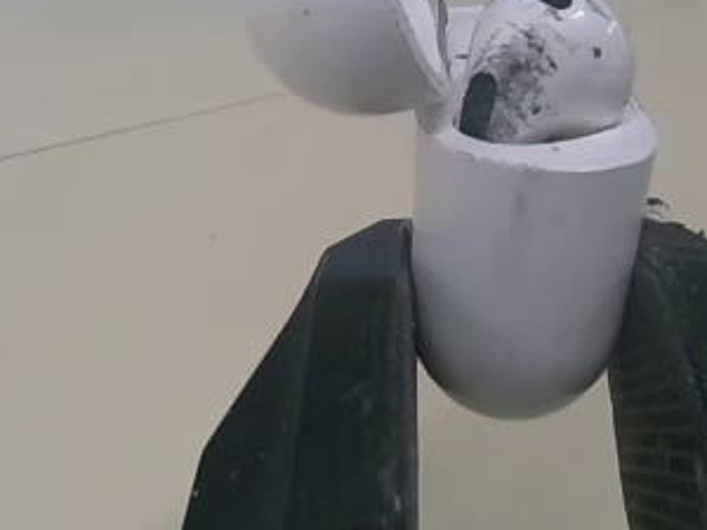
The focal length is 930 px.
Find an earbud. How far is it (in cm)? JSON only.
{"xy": [552, 53], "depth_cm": 7.2}
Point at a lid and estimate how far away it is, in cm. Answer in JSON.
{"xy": [347, 17], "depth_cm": 7.0}
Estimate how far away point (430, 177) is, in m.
0.077
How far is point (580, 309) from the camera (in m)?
0.077
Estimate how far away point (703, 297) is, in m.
0.074
